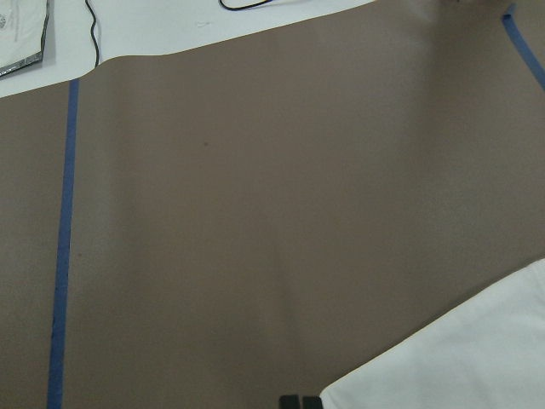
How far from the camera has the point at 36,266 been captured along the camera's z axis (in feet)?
0.989

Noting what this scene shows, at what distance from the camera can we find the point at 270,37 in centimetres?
37.7

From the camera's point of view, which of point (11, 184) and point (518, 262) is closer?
point (518, 262)

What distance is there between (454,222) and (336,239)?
0.081 meters

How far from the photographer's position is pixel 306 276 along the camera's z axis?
269 millimetres

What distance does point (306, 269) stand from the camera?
0.890 ft

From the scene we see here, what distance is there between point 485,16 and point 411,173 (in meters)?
0.179

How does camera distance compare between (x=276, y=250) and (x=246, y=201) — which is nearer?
(x=276, y=250)

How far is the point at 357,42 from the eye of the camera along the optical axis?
1.179 ft

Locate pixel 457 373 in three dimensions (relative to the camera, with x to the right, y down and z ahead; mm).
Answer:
(108, 97, 230)

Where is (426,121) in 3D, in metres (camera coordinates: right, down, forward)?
(0.121, -0.067, 0.312)

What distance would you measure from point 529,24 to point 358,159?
0.202 m

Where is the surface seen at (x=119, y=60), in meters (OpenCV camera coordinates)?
(-0.151, -0.143, 0.389)

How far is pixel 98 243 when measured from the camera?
0.303 metres

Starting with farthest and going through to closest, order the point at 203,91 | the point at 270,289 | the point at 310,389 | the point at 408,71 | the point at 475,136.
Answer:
the point at 203,91, the point at 408,71, the point at 475,136, the point at 270,289, the point at 310,389

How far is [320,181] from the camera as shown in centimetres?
30.0

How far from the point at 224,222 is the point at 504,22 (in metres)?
0.300

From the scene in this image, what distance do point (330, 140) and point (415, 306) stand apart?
14.1 centimetres

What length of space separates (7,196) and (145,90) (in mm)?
150

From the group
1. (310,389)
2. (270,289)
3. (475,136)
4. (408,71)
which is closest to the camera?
(310,389)

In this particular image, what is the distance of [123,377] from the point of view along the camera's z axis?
25.6 cm

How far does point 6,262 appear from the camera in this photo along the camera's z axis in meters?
0.307
